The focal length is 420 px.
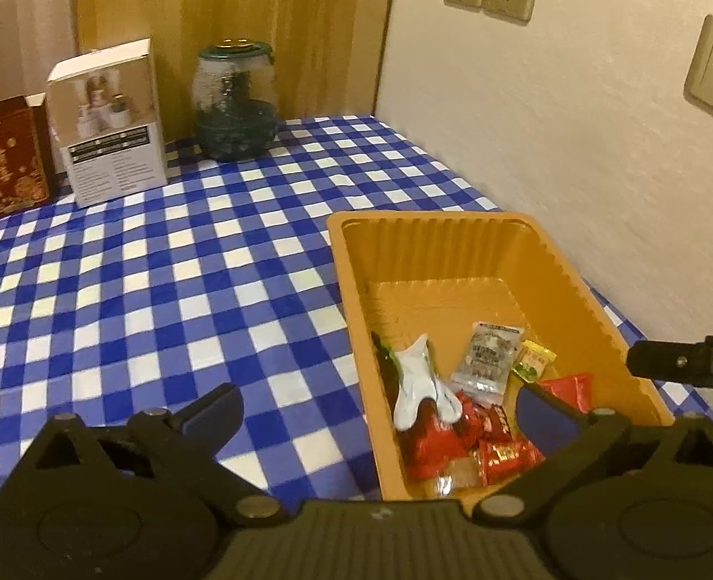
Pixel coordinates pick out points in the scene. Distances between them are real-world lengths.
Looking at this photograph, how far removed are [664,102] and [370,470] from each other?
1.356 feet

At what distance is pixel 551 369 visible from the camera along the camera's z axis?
33.7 centimetres

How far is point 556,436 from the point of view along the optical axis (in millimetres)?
99

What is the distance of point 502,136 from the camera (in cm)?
49.7

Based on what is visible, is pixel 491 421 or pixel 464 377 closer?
pixel 491 421

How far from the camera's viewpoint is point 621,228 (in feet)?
1.237

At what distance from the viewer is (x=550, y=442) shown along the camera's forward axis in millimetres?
103

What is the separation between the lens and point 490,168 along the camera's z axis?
0.533 meters

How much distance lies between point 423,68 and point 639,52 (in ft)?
1.205

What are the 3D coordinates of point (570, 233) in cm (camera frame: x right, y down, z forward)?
(25.2, -6.6, 44.2)

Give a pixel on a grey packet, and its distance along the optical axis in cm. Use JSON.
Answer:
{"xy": [485, 360], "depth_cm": 30.8}

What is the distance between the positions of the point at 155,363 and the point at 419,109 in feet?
1.791

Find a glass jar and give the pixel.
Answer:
(236, 100)

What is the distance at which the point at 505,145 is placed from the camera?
1.628 ft

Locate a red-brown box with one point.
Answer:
(9, 156)

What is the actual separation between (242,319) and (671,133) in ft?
1.435

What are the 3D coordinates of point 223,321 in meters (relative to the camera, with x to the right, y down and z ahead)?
(-0.117, 0.028, 0.351)

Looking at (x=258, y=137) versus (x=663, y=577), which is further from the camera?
(x=258, y=137)

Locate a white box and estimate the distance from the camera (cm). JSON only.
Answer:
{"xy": [110, 119], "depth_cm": 41.0}

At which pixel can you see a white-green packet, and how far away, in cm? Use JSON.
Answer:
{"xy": [417, 382], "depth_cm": 25.9}

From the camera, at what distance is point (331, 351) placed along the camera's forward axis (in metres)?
0.339

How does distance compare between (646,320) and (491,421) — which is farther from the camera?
(646,320)

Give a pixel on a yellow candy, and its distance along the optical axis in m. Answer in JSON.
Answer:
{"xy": [533, 361], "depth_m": 0.326}
